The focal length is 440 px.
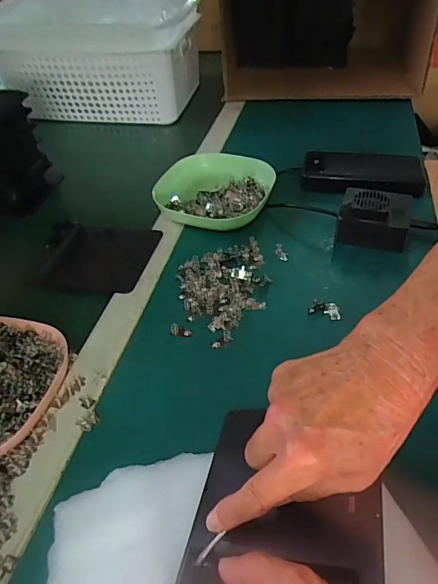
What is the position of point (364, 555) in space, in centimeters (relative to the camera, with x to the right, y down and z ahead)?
(8.2, 14.8, 24.1)

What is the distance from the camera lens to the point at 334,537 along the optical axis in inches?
9.83

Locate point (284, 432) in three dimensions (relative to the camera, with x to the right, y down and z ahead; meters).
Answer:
(0.035, 0.075, 0.231)

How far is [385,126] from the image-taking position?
1134mm

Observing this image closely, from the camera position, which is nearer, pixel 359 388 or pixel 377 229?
pixel 359 388

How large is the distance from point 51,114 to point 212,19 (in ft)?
1.482

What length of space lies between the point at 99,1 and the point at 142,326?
0.672 m

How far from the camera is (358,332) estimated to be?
10.18 inches

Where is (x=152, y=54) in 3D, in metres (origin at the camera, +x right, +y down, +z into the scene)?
(-0.104, -0.374, 0.696)

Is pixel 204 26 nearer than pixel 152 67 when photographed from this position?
No

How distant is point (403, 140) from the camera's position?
47.99 inches

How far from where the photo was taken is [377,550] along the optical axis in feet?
0.788

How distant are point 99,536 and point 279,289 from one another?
0.272m

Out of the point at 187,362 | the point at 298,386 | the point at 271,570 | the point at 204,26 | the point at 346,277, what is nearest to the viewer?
the point at 271,570

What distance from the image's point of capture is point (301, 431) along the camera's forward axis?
22.6cm

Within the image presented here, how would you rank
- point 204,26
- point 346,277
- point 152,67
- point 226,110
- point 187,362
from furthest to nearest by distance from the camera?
point 204,26 → point 226,110 → point 152,67 → point 346,277 → point 187,362

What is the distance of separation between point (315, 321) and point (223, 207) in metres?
0.197

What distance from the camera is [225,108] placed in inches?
32.21

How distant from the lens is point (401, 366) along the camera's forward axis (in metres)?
0.236

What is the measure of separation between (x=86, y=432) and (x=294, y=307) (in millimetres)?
220

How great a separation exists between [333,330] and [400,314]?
0.155 metres

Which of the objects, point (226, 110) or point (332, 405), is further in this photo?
point (226, 110)

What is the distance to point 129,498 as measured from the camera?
0.957ft
